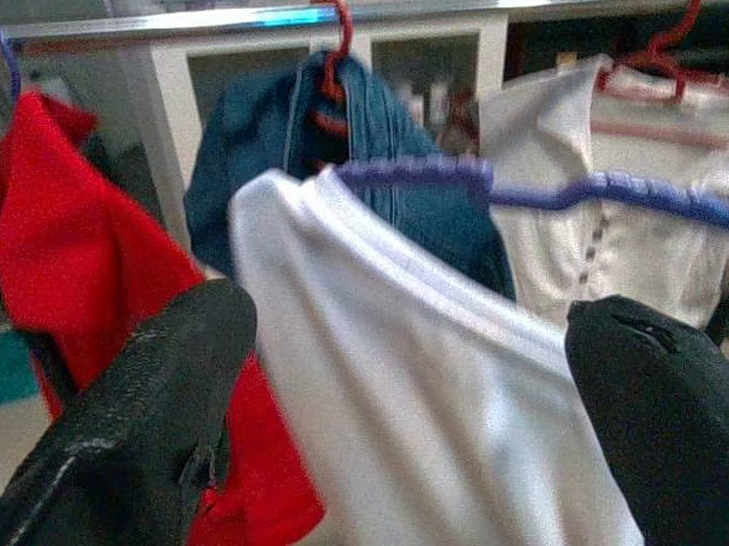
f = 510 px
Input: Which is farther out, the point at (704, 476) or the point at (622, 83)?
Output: Checking the point at (704, 476) against the point at (622, 83), the farther from the camera turns out to be the point at (622, 83).
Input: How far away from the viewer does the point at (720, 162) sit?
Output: The point at (720, 162) sits 45.7 cm from the camera.
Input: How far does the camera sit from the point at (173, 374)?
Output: The image puts the point at (173, 374) at a depth of 6.7 cm.
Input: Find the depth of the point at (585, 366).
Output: The z-distance from the camera to the point at (585, 366) is 9.6 cm.
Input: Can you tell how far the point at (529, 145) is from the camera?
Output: From the viewpoint of this photo, the point at (529, 145) is 52.5 cm away.
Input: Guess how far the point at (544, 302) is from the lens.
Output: The range from the camera to the point at (544, 302) is 48.0 cm.
